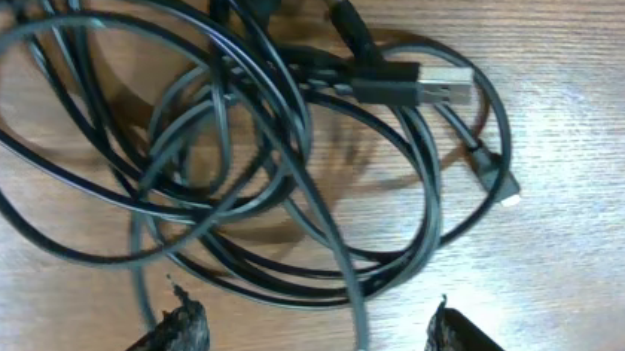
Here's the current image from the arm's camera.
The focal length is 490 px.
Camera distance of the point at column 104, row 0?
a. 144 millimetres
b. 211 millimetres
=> a. 144 millimetres
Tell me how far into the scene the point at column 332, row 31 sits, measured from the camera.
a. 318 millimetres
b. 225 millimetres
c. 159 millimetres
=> c. 159 millimetres
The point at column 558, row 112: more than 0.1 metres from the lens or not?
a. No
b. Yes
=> b. Yes
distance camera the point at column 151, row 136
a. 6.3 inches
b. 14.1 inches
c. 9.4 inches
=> a. 6.3 inches
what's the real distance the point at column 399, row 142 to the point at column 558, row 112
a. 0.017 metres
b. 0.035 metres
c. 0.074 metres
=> c. 0.074 metres
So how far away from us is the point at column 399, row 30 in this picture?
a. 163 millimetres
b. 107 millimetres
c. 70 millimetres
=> a. 163 millimetres
